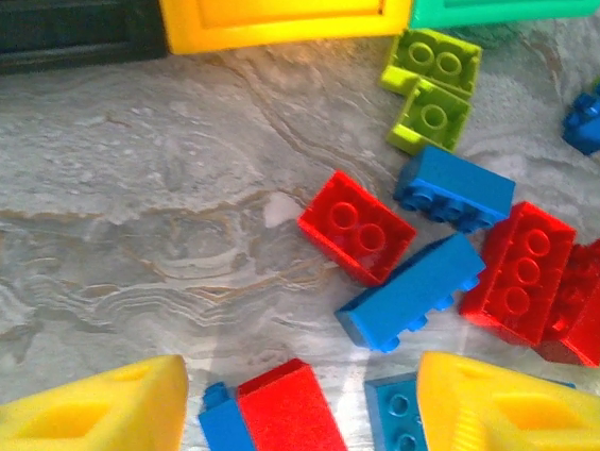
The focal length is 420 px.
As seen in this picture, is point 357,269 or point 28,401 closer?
point 28,401

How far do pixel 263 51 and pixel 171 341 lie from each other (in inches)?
6.31

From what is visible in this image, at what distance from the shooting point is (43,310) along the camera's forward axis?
18.4cm

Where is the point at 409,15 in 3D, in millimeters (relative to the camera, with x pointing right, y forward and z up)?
(56, 210, 107)

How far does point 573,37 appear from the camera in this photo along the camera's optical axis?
268mm

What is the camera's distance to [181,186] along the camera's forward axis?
0.677ft

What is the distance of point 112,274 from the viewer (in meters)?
0.192

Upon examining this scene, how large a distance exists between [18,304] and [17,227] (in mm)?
36

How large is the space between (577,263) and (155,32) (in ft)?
0.773

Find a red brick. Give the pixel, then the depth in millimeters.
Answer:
(291, 416), 161 millimeters

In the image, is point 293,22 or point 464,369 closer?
point 464,369

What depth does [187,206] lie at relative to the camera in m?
0.205

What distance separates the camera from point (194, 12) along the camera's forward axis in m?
0.181

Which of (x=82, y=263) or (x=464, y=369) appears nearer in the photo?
(x=464, y=369)

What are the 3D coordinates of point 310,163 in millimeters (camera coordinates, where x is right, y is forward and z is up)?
(6, 220, 33)

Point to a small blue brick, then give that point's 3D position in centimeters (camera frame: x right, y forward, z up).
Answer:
(395, 419), at (4.1, 18.0, -8.3)

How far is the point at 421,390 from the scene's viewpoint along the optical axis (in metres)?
0.092

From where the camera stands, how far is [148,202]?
0.663 ft

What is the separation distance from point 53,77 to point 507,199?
233 millimetres
